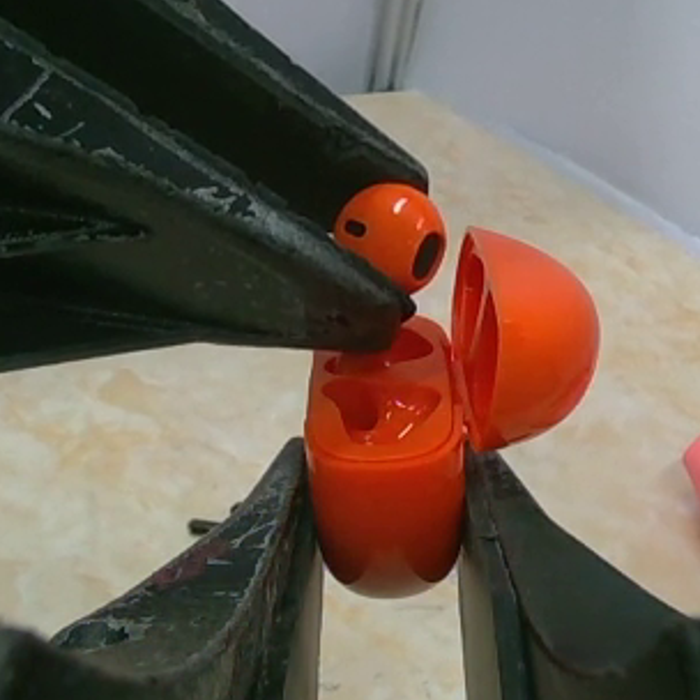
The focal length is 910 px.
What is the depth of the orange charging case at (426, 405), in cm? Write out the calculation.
Real span ≈ 4.9 cm
Opposite edges: (320, 545), (542, 254)
Span in pixels = √((542 − 320)² + (545 − 254)²) = 366 px
Depth = focal length × real span / span in pixels = 910 × 4.9 / 366 = 12.2 cm
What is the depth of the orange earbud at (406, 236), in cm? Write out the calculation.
Real span ≈ 1.4 cm
Opposite edges: (353, 198), (441, 261)
Span in pixels = √((441 − 353)² + (261 − 198)²) = 108 px
Depth = focal length × real span / span in pixels = 910 × 1.4 / 108 = 11.8 cm
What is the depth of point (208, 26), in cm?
10.5
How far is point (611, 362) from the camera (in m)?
0.562
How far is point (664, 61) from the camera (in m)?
0.721
